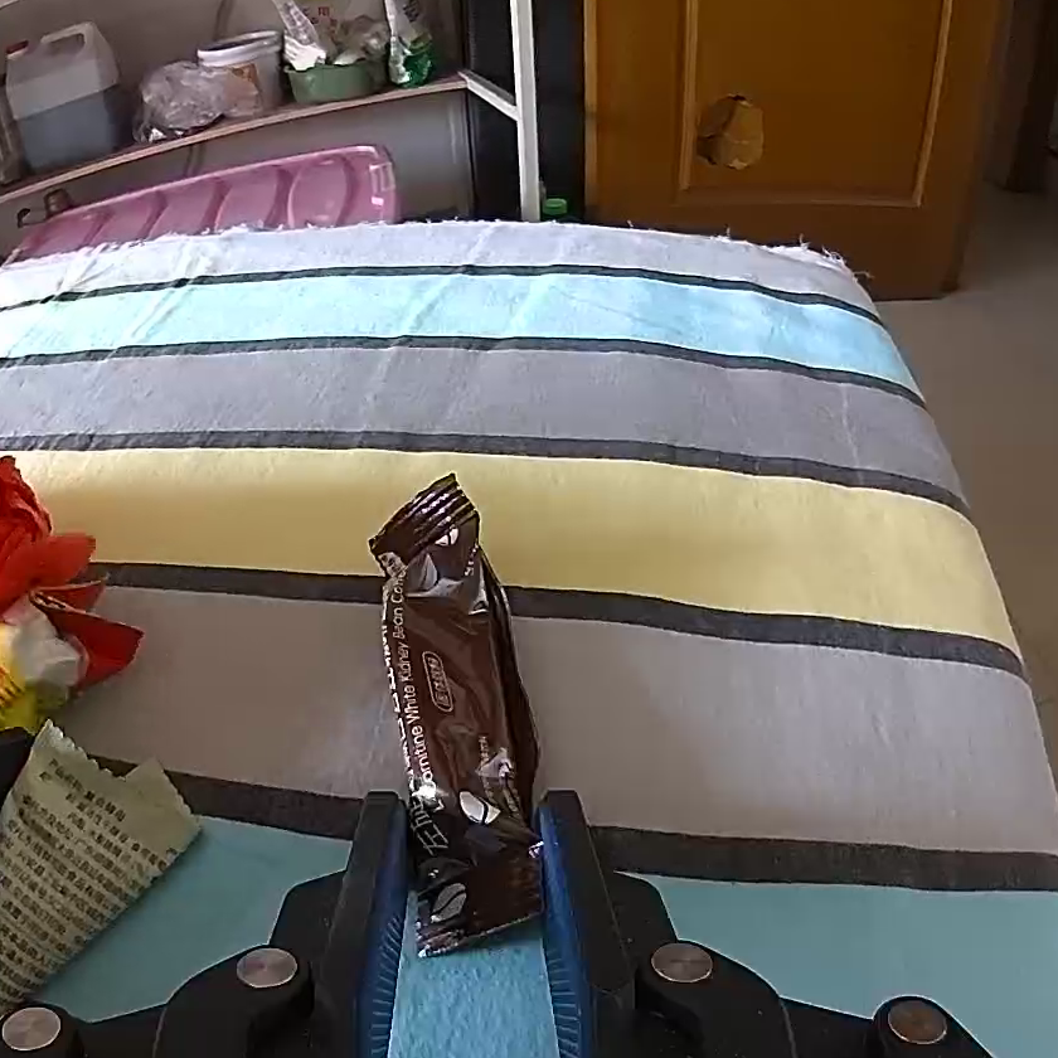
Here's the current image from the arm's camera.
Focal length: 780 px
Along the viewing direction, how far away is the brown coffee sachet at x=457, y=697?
13.4 centimeters

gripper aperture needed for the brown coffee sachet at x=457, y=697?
2.3 centimeters

